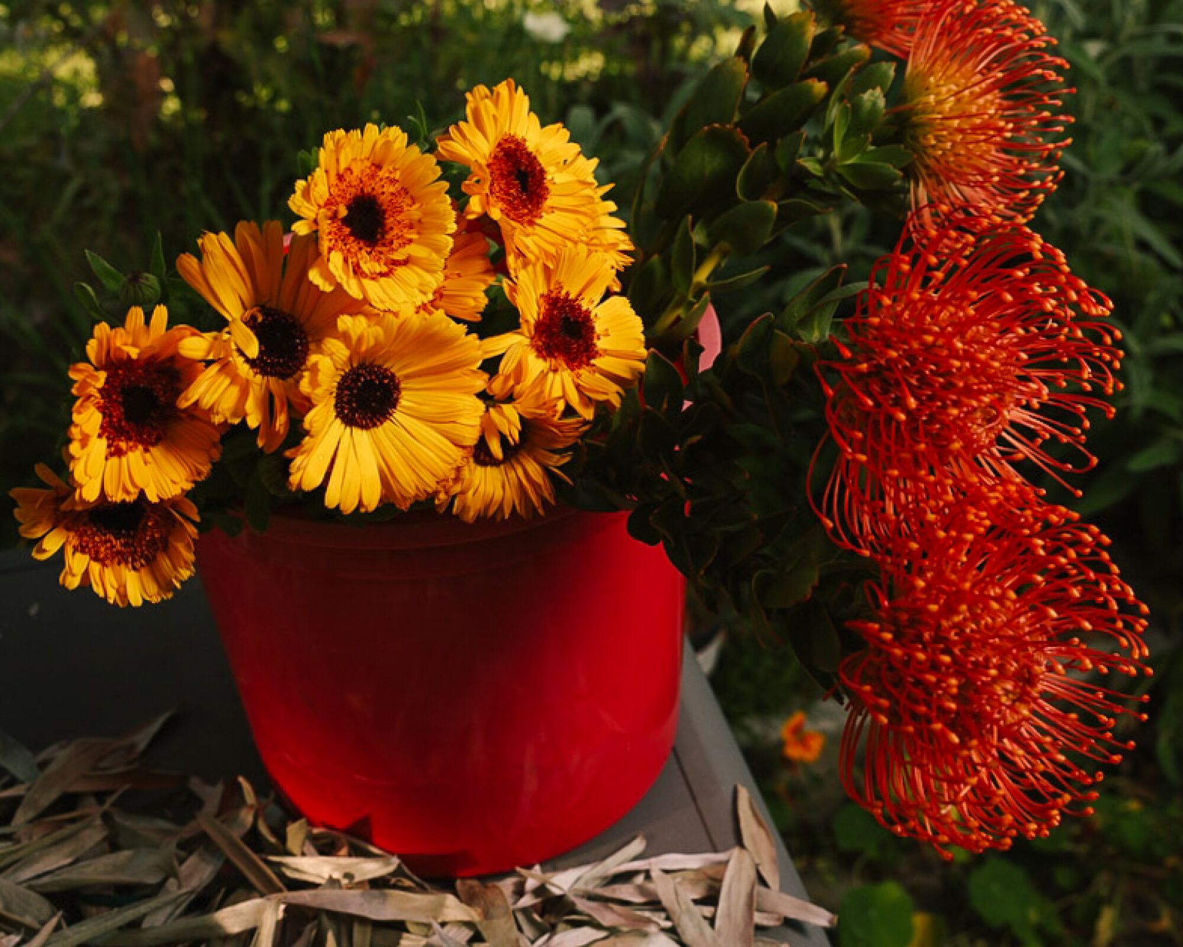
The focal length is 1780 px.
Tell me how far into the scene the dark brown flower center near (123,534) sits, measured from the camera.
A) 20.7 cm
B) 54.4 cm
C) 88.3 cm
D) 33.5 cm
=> B
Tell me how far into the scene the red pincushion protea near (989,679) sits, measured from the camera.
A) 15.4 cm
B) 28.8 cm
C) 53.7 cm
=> C
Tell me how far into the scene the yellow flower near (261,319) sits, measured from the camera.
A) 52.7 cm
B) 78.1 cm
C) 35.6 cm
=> A
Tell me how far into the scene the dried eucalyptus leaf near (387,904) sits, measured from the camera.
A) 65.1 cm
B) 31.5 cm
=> A
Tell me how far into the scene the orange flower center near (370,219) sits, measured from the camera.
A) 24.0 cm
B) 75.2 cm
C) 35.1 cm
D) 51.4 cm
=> D
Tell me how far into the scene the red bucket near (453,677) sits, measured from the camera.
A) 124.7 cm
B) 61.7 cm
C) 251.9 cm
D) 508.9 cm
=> B
